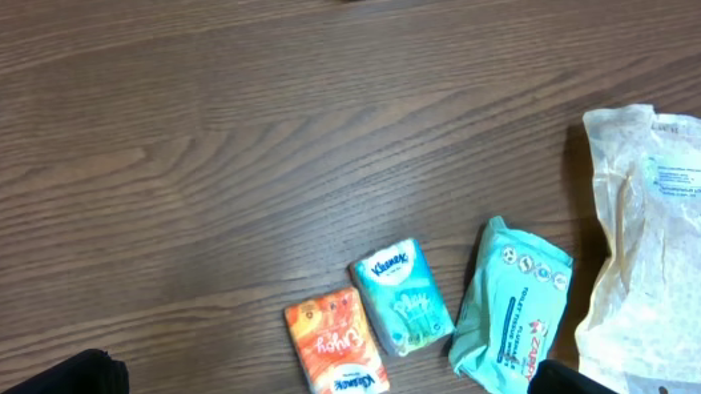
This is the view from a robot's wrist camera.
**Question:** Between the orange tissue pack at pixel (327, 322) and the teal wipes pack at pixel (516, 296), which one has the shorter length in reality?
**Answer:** the orange tissue pack

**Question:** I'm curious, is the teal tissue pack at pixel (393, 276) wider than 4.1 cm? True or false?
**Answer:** true

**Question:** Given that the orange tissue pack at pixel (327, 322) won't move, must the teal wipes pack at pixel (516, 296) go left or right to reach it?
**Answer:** left

